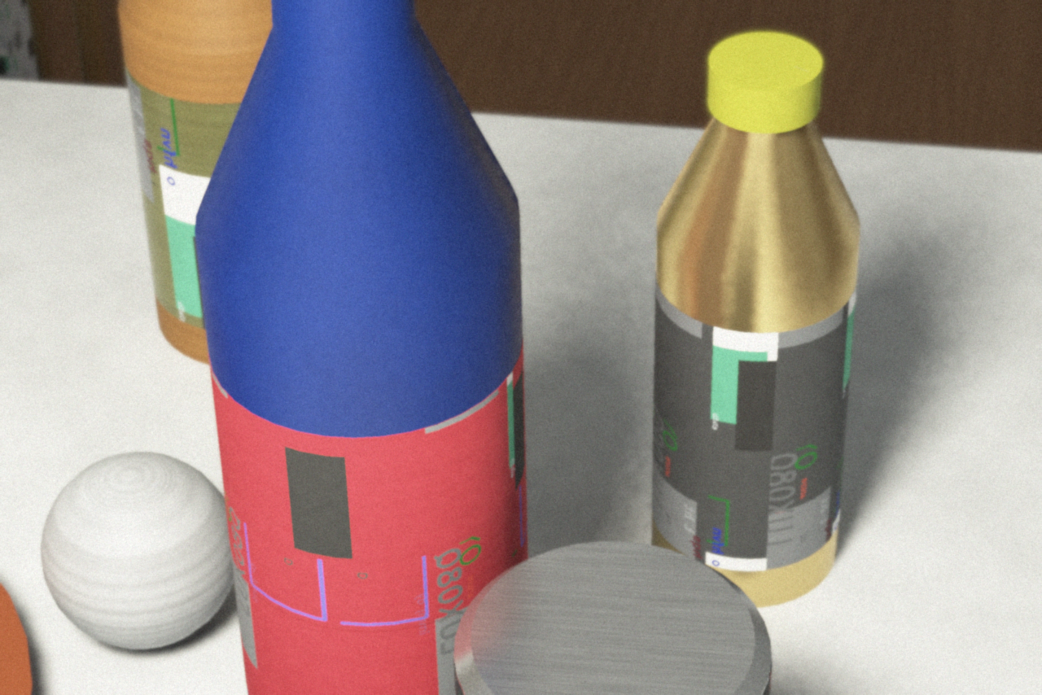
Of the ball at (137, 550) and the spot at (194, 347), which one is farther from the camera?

the spot at (194, 347)

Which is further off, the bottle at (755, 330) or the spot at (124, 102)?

the spot at (124, 102)

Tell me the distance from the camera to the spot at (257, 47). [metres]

0.80 metres

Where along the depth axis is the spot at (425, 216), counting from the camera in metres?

0.58 metres

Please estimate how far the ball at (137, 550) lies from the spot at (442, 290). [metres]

0.18 metres

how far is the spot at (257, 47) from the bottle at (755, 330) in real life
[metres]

0.19 metres

